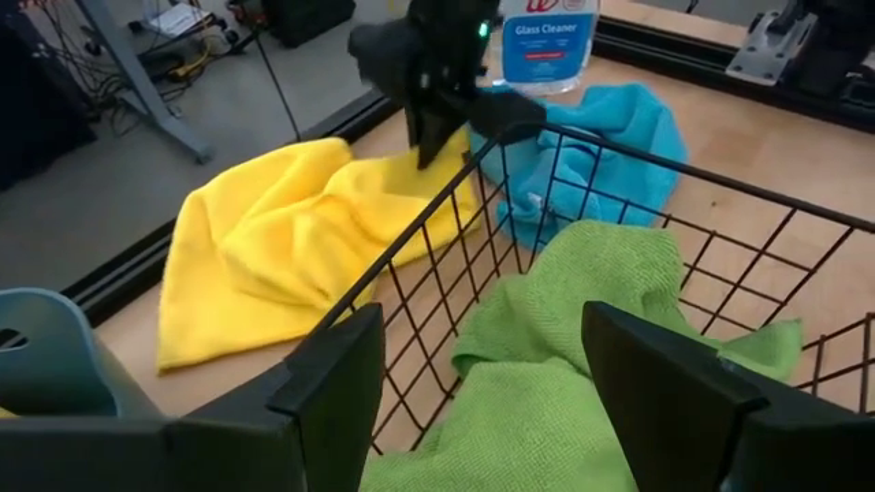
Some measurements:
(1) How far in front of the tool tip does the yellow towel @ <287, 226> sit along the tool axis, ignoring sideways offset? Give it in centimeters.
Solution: 25 cm
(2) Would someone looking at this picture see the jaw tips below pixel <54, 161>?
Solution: yes
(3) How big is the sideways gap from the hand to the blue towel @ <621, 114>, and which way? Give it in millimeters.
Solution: right 164 mm
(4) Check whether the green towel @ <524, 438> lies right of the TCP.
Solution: yes
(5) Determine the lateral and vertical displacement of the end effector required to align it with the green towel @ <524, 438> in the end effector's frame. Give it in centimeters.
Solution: right 3 cm and down 9 cm
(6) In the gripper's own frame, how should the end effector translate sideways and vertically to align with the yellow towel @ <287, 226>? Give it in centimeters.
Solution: left 14 cm and down 5 cm
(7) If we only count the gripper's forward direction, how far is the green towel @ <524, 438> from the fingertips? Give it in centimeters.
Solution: 6 cm
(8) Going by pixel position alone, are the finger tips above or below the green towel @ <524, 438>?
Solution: above
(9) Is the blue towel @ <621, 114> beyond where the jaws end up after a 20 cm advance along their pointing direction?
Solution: yes
